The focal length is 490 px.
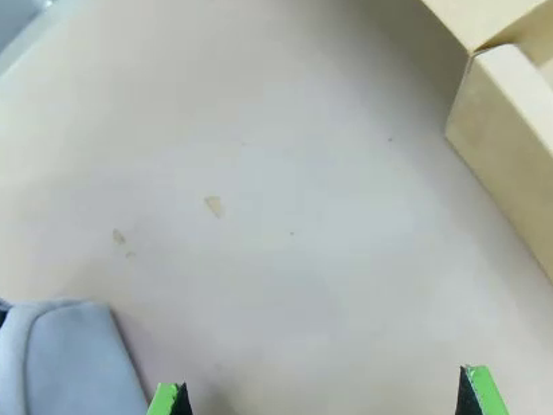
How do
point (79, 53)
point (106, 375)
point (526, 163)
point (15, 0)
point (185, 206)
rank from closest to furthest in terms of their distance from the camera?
point (526, 163) → point (106, 375) → point (185, 206) → point (79, 53) → point (15, 0)

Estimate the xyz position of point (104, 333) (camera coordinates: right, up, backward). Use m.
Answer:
(-0.093, -0.067, -0.245)

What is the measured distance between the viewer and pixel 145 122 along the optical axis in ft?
0.931

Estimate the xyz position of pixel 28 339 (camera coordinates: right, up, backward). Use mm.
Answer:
(-115, -59, -199)

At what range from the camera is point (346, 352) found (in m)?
0.236

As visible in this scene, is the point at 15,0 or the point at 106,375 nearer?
the point at 106,375

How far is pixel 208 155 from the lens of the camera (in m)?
0.271

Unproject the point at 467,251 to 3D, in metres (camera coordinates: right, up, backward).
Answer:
(0.097, -0.022, -0.233)

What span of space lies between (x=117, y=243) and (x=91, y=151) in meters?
0.063

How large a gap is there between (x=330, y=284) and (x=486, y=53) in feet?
0.446

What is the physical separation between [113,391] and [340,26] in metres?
0.240

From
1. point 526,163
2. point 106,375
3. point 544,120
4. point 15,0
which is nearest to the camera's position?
point 544,120

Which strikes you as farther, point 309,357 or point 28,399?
point 309,357

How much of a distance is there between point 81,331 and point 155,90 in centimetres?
14.8

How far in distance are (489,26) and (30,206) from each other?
0.279 m

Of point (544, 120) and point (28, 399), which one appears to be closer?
point (544, 120)

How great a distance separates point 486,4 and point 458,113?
5.6 centimetres

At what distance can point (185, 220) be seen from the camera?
26.6 cm

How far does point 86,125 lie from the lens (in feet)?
0.960

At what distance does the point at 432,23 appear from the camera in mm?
261

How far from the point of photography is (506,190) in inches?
8.34

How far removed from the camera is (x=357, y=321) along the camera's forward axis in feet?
0.780

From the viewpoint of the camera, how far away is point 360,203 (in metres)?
0.249
